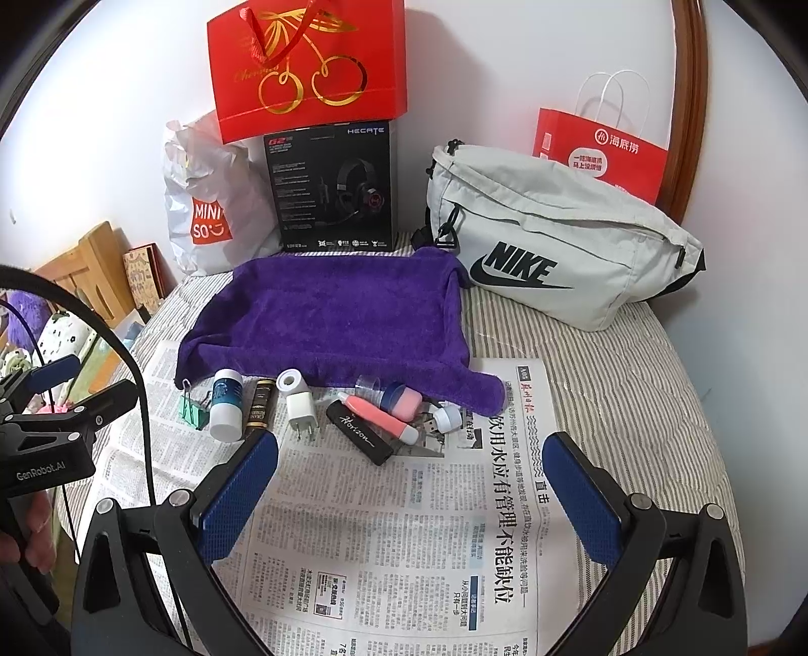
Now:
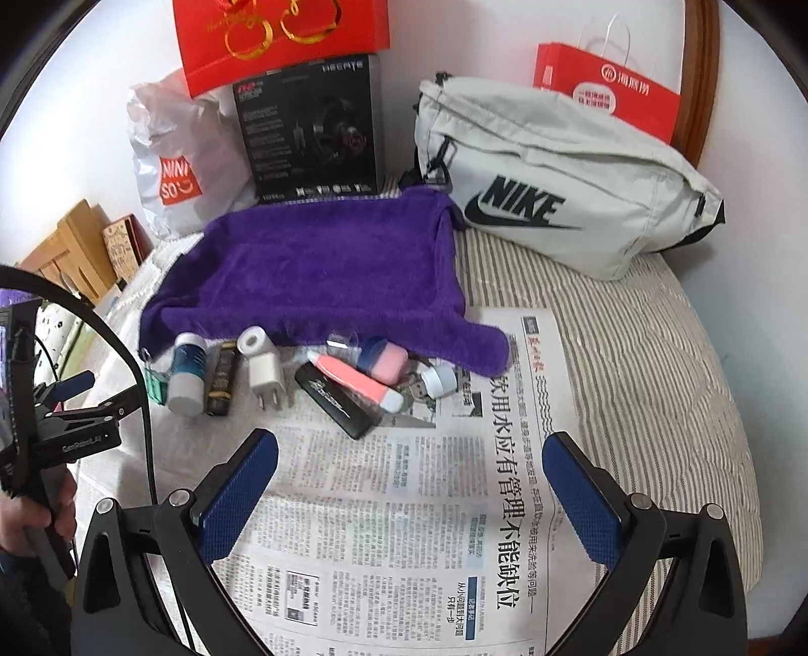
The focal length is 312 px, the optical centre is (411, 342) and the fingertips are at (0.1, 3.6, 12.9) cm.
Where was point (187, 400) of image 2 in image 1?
[228, 428]
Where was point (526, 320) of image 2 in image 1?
[520, 369]
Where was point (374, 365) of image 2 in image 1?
[395, 405]
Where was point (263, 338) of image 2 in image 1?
[299, 379]
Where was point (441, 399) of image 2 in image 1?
[448, 433]
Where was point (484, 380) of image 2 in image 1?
[484, 419]
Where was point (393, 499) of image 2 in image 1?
[410, 511]
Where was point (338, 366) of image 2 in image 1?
[363, 405]
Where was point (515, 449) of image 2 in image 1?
[509, 474]
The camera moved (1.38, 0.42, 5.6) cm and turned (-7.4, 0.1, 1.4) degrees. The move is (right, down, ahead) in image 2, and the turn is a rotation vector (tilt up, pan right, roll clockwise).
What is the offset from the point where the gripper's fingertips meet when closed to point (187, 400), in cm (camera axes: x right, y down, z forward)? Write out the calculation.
Match in image 1: (228, 428)
Lens distortion: too large to triangulate
Estimated depth ≈ 21.1 cm
Right of the camera ≈ -19.1 cm
Down from the camera ≈ 5.0 cm
From the fingertips = (right, down, depth) - fingertips = (-19.1, 5.0, 21.1) - (0.1, 3.6, 12.9) = (-19.2, 1.4, 8.2) cm
Between the fingers? no
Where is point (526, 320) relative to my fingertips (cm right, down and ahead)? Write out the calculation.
Match in image 1: (520, 369)
Lens distortion: small
Corrected for the turn = (520, 369) rotated by (7.4, -0.1, -1.4) degrees = (519, 326)
Disparity in x = 519 - 526 = -7 px, too small to triangulate
Estimated depth ≈ 27.8 cm
Right of the camera ≈ 10.8 cm
Down from the camera ≈ -2.1 cm
From the fingertips = (right, down, depth) - fingertips = (10.8, -2.1, 27.8) - (0.1, 3.6, 12.9) = (10.7, -5.7, 14.9) cm
Between the fingers? no
